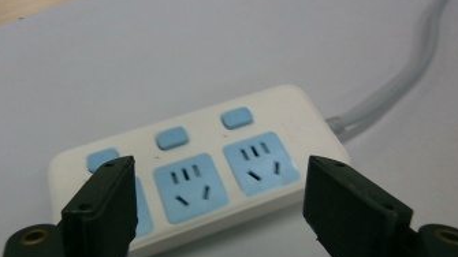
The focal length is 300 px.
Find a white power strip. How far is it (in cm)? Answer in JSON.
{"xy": [222, 156], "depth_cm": 17.1}
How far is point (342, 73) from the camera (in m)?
0.247
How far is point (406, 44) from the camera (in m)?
0.264
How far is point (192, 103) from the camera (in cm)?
23.0
